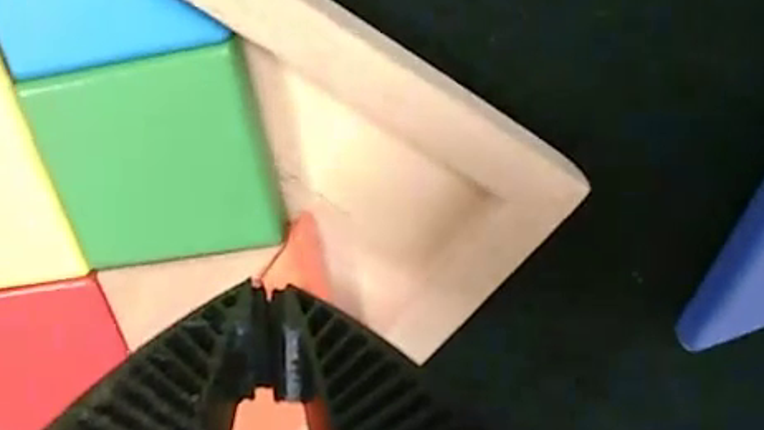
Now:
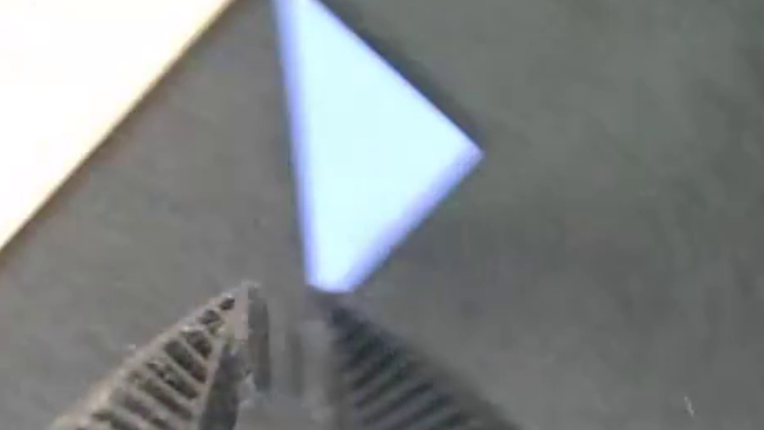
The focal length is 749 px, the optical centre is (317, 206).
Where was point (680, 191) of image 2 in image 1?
out of view
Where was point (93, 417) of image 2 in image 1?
on the gripper
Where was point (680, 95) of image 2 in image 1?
out of view
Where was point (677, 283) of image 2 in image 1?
out of view
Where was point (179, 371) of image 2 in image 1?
on the gripper
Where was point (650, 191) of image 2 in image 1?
out of view
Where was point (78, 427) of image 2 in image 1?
on the gripper
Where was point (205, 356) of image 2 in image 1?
on the gripper
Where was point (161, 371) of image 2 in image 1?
on the gripper
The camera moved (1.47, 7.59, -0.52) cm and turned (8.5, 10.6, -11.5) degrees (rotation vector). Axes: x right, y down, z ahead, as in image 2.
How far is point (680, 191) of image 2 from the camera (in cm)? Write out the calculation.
In image 1: out of view, so can't triangulate
Estimated depth ≈ 16.5 cm
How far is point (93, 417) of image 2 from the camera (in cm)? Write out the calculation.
In image 1: it moves with the camera, so can't triangulate
Estimated depth ≈ 9.6 cm
